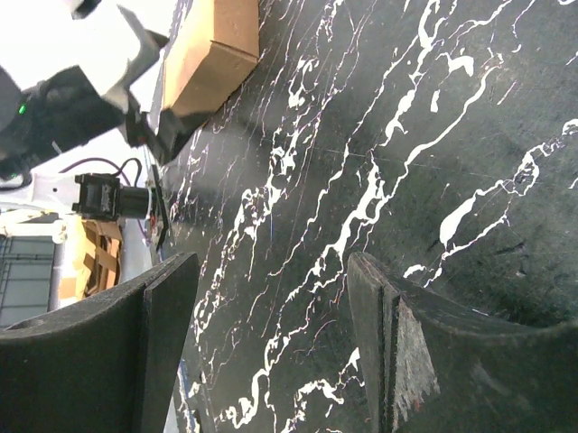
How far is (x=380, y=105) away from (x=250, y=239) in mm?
182

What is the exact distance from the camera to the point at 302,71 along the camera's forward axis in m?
0.293

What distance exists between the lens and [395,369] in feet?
0.286

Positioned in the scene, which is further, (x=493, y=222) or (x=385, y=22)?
(x=385, y=22)

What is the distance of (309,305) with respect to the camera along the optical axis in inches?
10.21

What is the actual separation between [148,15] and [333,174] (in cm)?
69.5

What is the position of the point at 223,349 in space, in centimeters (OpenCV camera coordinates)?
(-7.0, 13.8, 37.6)

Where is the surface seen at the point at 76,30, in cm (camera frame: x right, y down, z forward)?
(-13.8, -12.2, 22.7)

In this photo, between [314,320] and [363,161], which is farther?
[314,320]

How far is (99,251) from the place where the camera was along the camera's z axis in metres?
1.018

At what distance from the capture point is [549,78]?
14.1 centimetres

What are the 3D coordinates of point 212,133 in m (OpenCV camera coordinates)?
(-0.099, -0.112, 0.458)

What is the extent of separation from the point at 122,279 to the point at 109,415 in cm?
97.9

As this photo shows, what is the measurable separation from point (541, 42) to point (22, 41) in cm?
87.9

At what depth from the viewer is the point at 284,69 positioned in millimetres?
317

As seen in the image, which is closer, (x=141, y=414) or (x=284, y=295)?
(x=141, y=414)

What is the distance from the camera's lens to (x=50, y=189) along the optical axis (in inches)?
21.27

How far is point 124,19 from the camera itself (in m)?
0.222

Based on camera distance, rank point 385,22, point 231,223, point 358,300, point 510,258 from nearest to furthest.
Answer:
point 358,300, point 510,258, point 385,22, point 231,223

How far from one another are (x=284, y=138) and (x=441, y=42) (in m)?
0.152

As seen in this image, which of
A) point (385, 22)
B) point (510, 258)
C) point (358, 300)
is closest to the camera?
point (358, 300)

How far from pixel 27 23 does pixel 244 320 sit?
741mm

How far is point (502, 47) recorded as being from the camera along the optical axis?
0.516 ft
